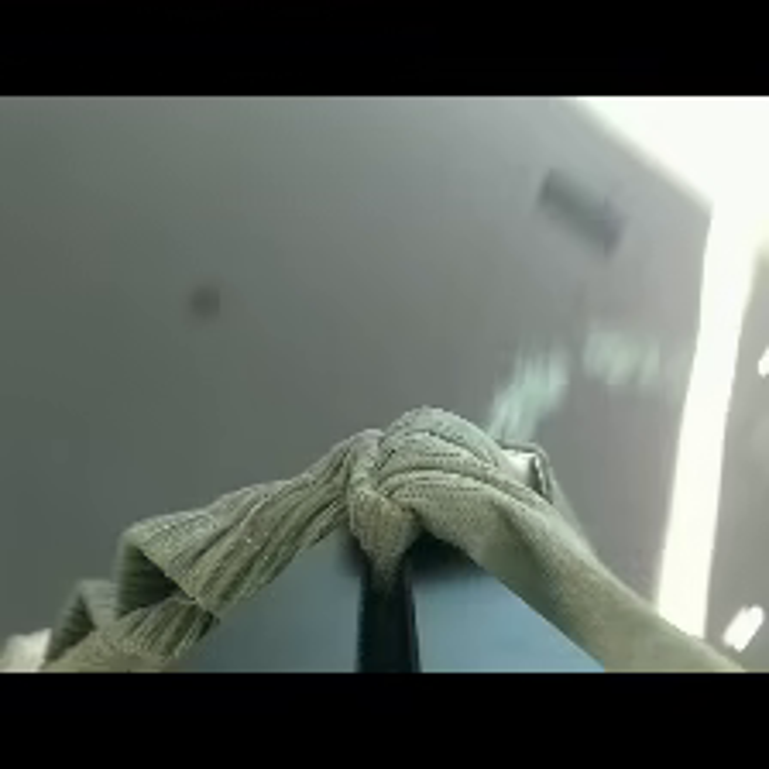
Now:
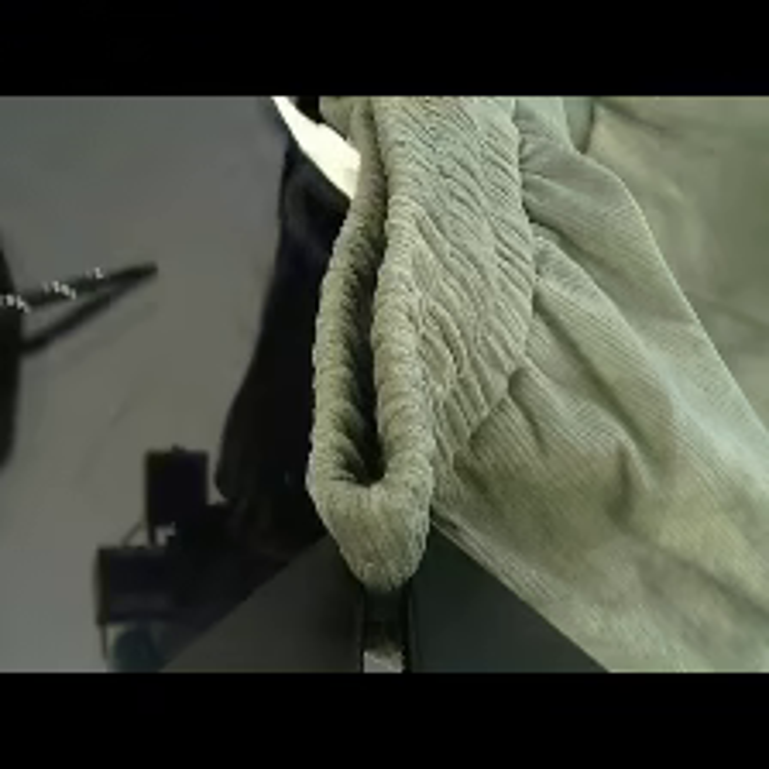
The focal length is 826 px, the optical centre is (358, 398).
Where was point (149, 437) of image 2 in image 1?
out of view
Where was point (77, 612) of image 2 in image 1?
out of view
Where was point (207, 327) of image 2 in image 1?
out of view
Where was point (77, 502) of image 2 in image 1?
out of view
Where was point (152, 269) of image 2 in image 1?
out of view
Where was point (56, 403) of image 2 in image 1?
out of view
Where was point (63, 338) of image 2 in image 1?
out of view
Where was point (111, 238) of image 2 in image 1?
out of view
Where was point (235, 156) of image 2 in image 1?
out of view
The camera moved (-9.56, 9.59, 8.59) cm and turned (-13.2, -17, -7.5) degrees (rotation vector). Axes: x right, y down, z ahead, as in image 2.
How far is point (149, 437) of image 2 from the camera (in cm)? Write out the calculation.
Match in image 1: out of view, so can't triangulate
Depth: about 29.3 cm
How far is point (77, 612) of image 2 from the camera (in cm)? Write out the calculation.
Match in image 1: out of view, so can't triangulate
Depth: about 28.0 cm
